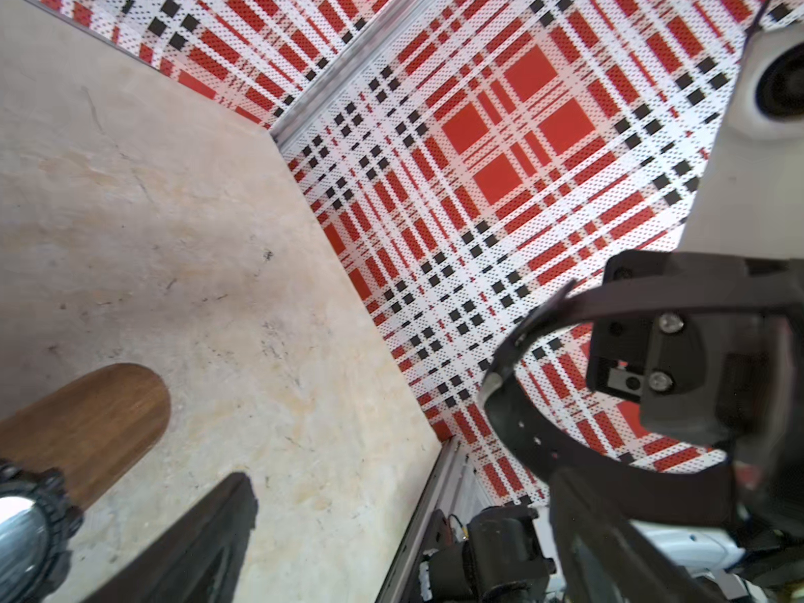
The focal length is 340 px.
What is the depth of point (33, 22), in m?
0.37
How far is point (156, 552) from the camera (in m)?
0.07
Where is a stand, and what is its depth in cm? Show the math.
Pixel: (86, 425)
Edges: (52, 393), (109, 488)
Size in the image = sqrt((109 - 52)^2 + (488 - 393)^2) = 111 px
True size: about 5.1 cm
Depth = focal length * true size / size in the image = 340 * 5.1 / 111 = 15.6 cm
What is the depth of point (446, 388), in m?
0.73
